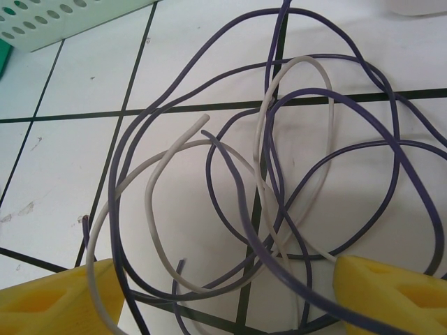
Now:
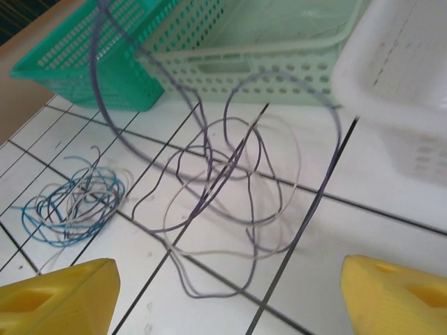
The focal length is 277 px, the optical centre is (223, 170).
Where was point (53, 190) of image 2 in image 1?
out of view
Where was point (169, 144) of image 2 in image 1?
[36, 118]
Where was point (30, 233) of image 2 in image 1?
out of view
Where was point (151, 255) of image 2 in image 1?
hidden
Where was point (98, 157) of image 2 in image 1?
out of view
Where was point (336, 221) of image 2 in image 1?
[315, 138]
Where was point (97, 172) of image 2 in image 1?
out of view
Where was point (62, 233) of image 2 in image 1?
out of view
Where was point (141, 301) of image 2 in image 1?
out of view
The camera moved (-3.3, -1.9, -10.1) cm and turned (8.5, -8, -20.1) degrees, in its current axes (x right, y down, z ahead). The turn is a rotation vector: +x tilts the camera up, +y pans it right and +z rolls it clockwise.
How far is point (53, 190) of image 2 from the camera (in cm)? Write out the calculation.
In image 1: out of view, so can't triangulate
Depth by eye ≈ 38.6 cm
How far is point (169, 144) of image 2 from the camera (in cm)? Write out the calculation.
In image 1: (36, 118)
Lens distortion: small
Corrected for the turn = (36, 118) rotated by (-8.5, 8, 20.1) degrees = (110, 113)
Shift in x = 110 - 169 = -59 px
Pixels from centre = 110 - 223 = -113 px
Depth = (focal length * move right - pixels from centre * move ahead) / shift = (277 * (-3.3) - (-113) * (-10.1)) / (-59) = (-914.1 - 1141.3) / (-59) = -2055.4 / (-59) = 34.8 cm
